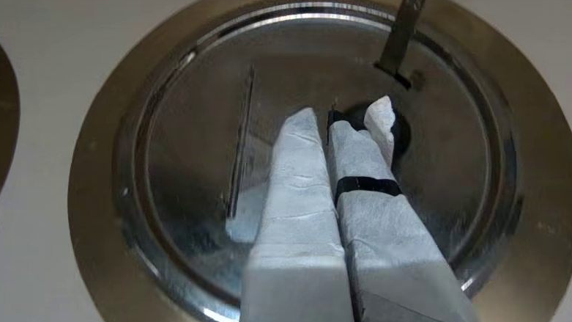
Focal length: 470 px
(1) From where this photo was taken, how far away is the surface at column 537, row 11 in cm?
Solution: 33.7 cm.
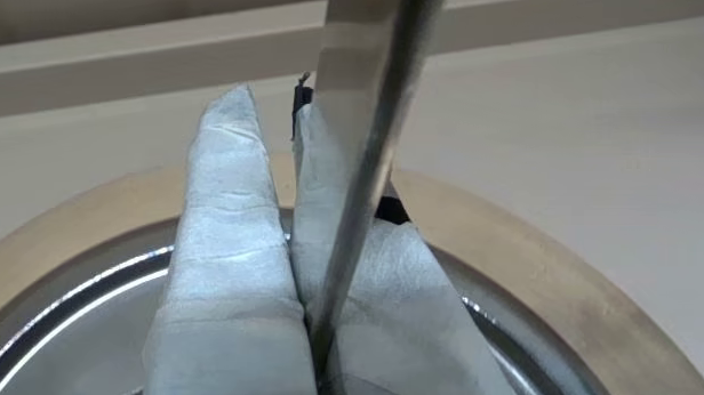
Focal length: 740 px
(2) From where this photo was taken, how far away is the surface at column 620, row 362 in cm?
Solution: 26.6 cm.
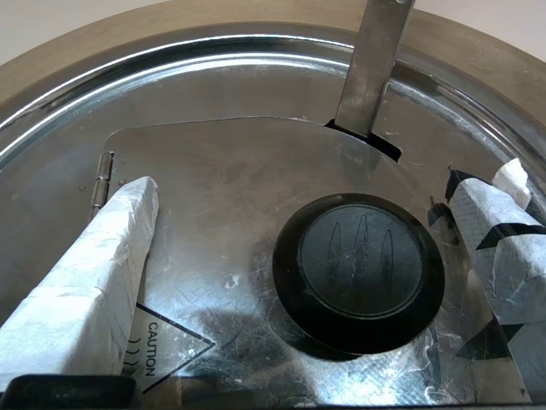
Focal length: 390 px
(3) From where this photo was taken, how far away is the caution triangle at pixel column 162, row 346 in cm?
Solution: 10.5 cm.
